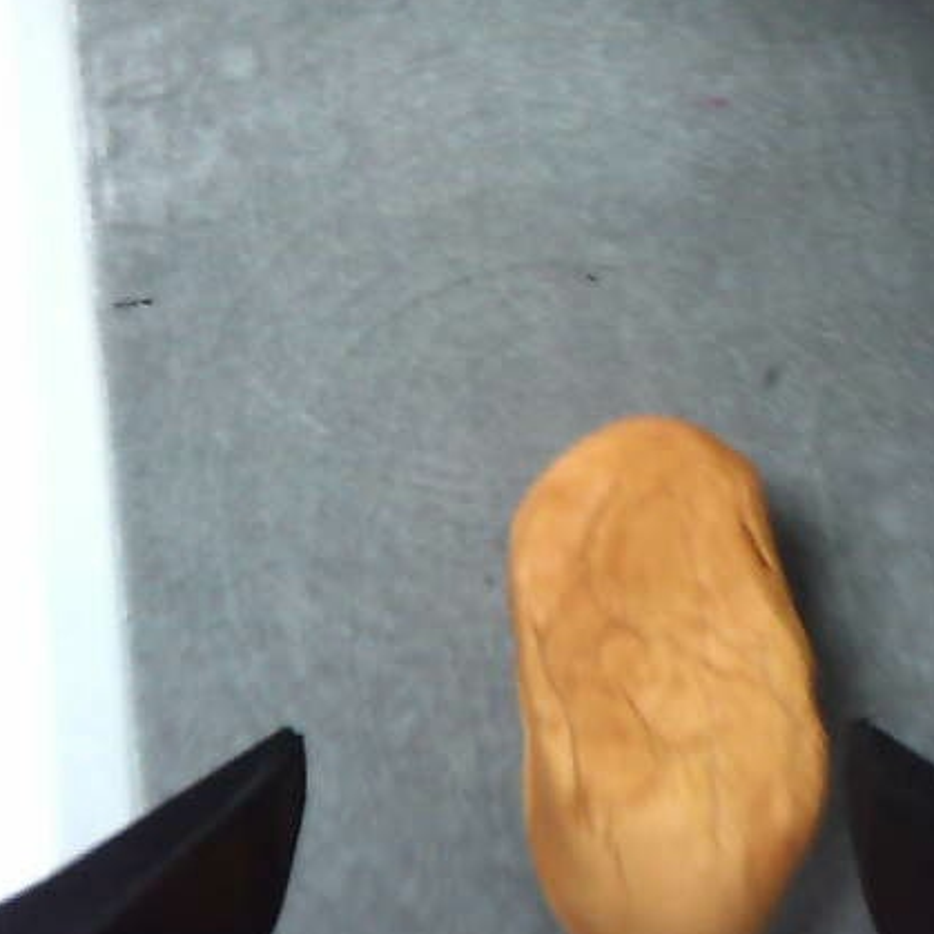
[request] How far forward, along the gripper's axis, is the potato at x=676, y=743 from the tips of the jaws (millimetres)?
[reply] 26mm
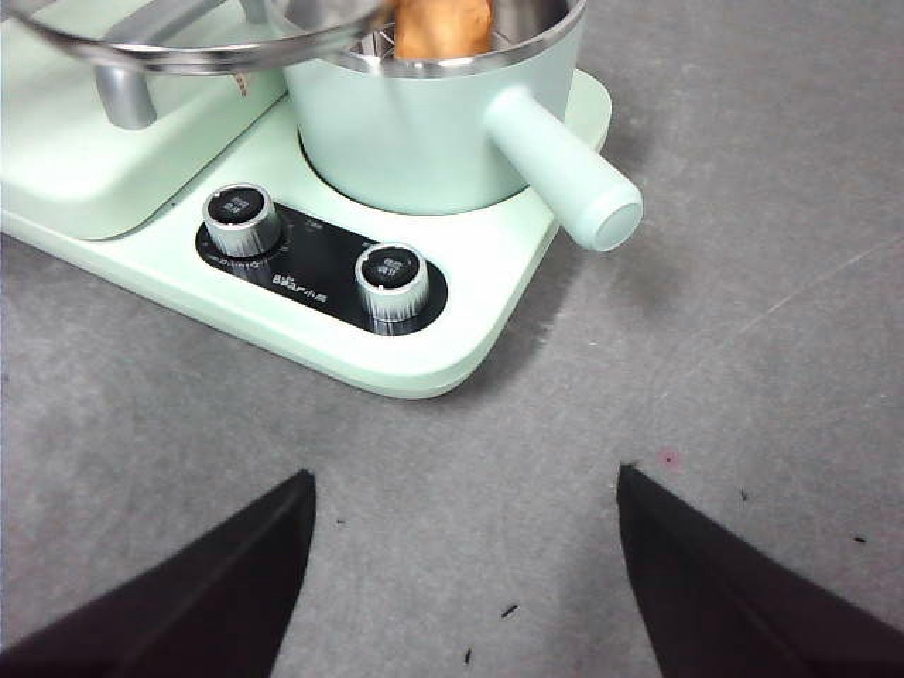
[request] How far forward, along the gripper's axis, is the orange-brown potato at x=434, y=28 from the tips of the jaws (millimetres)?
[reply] 227mm
